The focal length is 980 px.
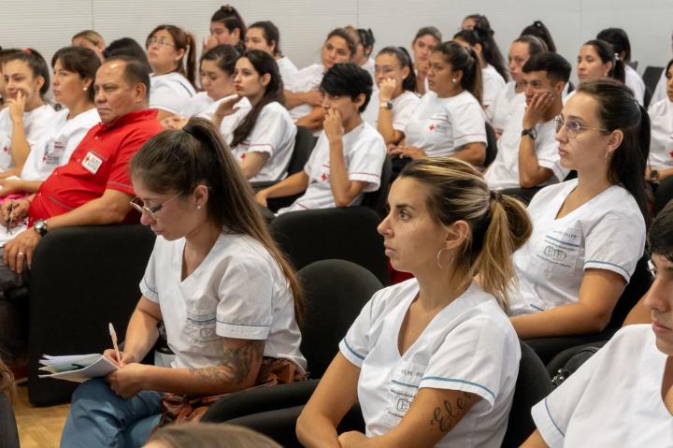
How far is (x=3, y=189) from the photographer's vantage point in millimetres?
4348

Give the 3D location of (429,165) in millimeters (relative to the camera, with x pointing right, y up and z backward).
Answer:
(195, 123, -2041)

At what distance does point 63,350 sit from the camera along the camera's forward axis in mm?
3529

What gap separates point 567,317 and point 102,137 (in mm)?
1940

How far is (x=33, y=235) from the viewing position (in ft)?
11.7

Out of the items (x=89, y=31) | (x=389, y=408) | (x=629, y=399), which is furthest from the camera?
(x=89, y=31)

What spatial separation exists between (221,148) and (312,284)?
41cm

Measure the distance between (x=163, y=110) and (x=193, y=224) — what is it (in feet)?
12.6

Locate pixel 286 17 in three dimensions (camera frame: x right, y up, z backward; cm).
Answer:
(-44, 181, -855)

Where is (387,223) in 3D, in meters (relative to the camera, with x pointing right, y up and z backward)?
(0.11, 0.00, -2.03)

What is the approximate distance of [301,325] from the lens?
2.46 meters

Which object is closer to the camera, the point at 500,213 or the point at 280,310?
the point at 500,213

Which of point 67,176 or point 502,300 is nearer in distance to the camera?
point 502,300

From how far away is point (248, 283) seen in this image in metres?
2.29

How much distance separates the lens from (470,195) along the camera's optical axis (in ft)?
6.56

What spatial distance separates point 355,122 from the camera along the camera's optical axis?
443 centimetres

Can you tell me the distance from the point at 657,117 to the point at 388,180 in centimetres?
191

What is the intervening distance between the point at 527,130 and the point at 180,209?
2.14 m

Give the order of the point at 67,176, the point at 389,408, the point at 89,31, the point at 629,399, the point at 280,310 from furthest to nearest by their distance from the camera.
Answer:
1. the point at 89,31
2. the point at 67,176
3. the point at 280,310
4. the point at 389,408
5. the point at 629,399

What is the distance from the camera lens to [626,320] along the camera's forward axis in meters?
2.45

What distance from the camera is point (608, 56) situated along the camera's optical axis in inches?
218

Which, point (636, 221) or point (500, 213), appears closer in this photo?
point (500, 213)

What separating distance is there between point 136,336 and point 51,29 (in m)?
5.68
